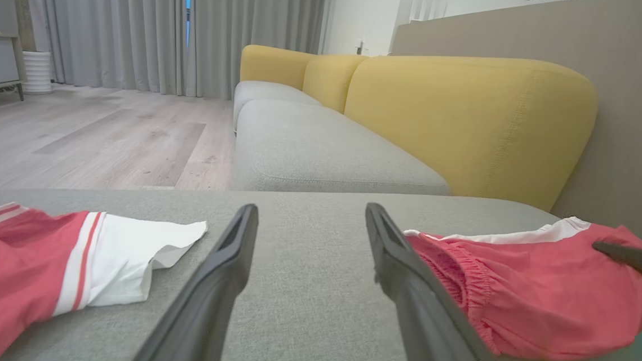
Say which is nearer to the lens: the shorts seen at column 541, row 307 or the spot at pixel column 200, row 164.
The shorts seen at column 541, row 307
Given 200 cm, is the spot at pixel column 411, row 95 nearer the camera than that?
Yes
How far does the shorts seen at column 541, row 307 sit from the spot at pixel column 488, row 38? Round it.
124 cm
